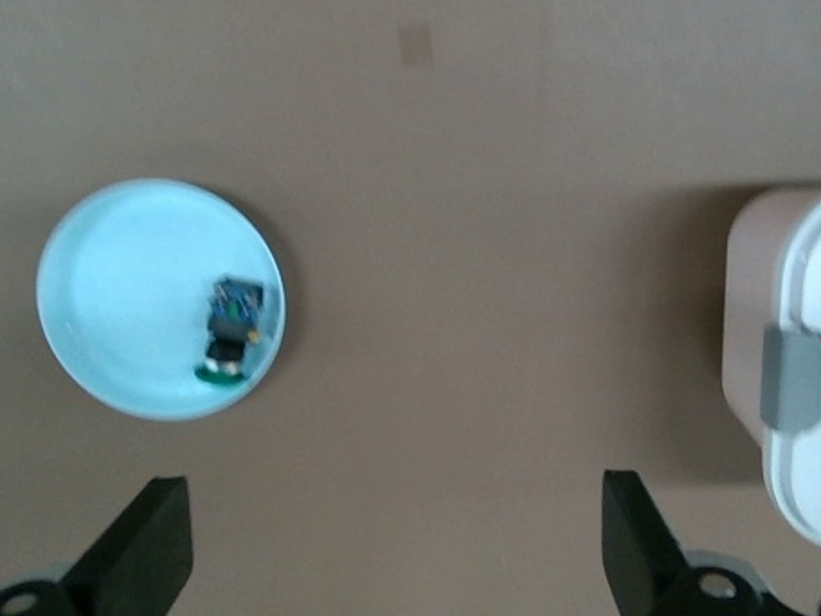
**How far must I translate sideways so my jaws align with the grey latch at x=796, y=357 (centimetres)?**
21.5 cm to the right

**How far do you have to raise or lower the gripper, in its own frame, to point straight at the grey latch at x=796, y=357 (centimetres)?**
3.8 cm down

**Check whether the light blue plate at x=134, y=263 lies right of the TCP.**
no

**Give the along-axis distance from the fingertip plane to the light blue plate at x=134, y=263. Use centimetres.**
approximately 37.3 cm

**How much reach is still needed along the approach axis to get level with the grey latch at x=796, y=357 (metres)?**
approximately 0.238 m

